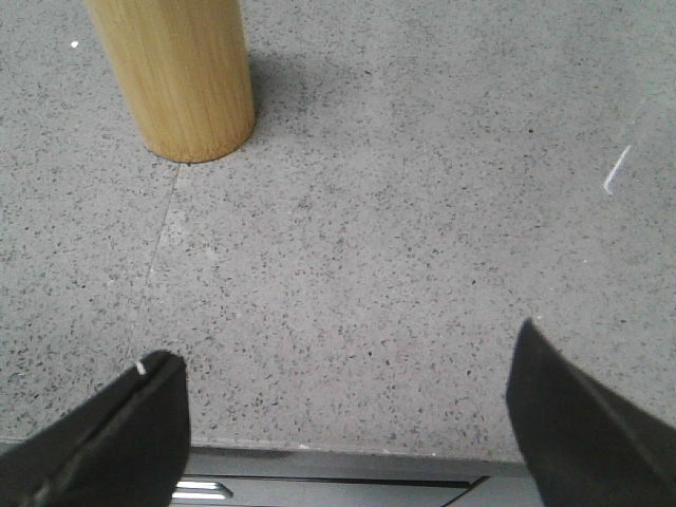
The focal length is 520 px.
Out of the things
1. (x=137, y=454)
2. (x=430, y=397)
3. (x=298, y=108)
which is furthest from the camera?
(x=298, y=108)

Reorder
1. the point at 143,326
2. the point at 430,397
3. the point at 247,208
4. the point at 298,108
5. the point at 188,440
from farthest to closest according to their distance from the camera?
the point at 298,108 > the point at 247,208 > the point at 143,326 > the point at 430,397 > the point at 188,440

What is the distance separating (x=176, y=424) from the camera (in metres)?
0.11

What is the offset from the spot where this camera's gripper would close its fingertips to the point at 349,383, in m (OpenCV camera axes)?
(0.004, 0.041, 0.149)

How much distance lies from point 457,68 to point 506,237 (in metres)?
0.16

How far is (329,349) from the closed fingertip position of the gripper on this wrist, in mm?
161

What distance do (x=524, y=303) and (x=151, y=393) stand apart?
0.24 metres

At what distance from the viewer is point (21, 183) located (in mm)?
337

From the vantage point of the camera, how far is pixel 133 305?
0.949 feet

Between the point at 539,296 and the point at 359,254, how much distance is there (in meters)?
0.10

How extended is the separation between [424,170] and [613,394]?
0.867ft

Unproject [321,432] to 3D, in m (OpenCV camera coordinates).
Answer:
(-0.006, 0.092, 0.252)

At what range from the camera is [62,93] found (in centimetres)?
38.3

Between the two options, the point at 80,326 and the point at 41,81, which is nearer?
the point at 80,326

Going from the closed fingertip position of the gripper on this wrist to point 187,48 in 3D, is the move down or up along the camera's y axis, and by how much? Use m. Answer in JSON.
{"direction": "up", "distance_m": 0.134}

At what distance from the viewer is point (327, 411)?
0.846 ft

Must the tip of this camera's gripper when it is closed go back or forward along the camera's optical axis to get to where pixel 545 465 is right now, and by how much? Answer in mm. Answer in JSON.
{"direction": "back", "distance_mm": 19}

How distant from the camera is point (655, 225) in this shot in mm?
319

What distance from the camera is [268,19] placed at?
434 millimetres

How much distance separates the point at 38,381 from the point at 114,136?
0.559ft

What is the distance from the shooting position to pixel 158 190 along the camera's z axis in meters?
0.33

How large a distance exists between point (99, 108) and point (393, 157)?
213 mm

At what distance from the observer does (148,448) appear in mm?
95

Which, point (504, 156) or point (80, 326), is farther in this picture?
point (504, 156)

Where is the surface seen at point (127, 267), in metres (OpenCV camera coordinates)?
(-0.120, 0.015, 0.303)

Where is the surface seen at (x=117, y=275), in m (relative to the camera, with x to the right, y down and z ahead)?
(-0.124, 0.019, 0.300)

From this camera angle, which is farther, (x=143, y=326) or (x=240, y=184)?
(x=240, y=184)
